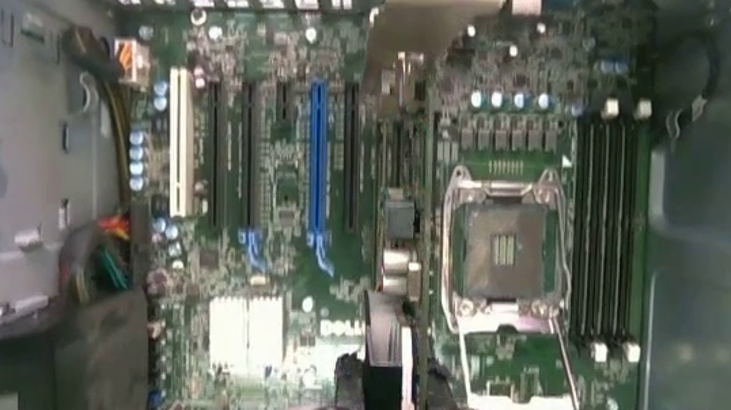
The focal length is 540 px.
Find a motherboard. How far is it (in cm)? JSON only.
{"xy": [478, 196], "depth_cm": 33.0}
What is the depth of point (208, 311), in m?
0.331
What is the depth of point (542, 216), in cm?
33.2
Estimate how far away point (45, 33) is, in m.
0.250
